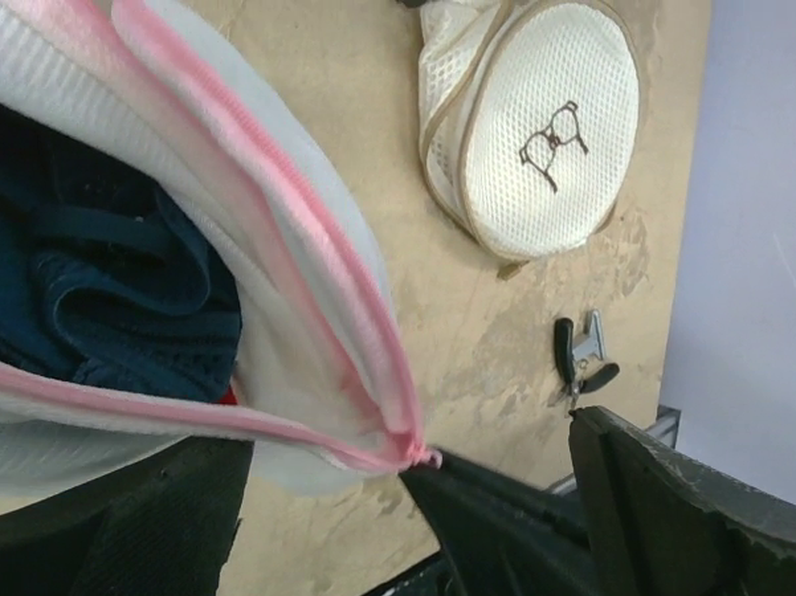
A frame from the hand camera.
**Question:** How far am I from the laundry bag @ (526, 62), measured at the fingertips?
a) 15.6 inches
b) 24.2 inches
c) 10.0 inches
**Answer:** c

